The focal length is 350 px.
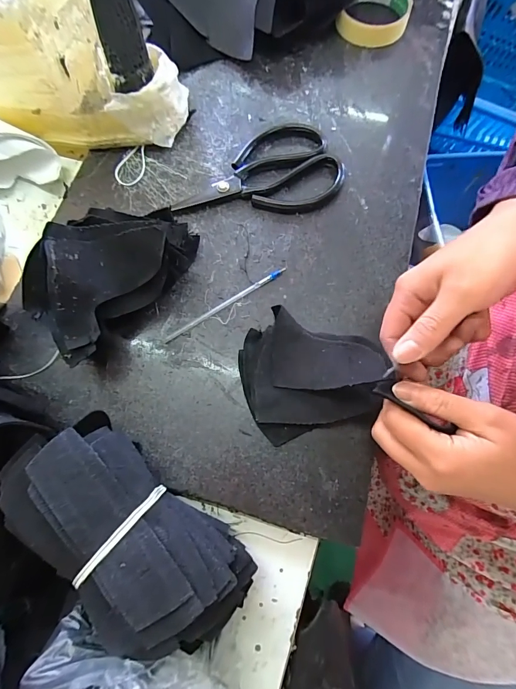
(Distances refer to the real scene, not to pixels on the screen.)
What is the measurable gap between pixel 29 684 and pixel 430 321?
294 mm

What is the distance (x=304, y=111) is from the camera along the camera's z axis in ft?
1.267

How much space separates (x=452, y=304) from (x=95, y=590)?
10.40 inches

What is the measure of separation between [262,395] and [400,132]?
0.319 metres

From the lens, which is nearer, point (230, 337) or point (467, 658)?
point (230, 337)

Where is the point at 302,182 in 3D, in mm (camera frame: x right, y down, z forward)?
(45, -163, 358)

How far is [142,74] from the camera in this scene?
34.2 centimetres

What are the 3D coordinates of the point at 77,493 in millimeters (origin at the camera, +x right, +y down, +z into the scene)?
(-108, 89, 212)

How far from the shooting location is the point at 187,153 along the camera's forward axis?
370mm

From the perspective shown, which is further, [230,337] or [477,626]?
[477,626]

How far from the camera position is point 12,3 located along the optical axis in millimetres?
268

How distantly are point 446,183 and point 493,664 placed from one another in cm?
82.4

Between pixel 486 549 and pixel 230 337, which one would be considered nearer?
pixel 230 337

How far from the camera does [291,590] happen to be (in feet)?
0.875

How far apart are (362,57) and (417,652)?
0.686 metres

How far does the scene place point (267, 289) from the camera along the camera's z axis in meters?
0.324

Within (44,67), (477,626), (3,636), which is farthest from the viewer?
(477,626)

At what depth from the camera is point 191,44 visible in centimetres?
39.9

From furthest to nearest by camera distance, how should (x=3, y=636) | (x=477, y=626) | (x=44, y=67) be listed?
(x=477, y=626) > (x=44, y=67) > (x=3, y=636)

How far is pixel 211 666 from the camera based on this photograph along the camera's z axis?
222 millimetres

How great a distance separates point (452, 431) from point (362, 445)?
7.4 cm

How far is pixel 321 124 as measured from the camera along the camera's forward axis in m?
0.380

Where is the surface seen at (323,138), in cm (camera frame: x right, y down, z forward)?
(6.9, -21.6, 37.2)
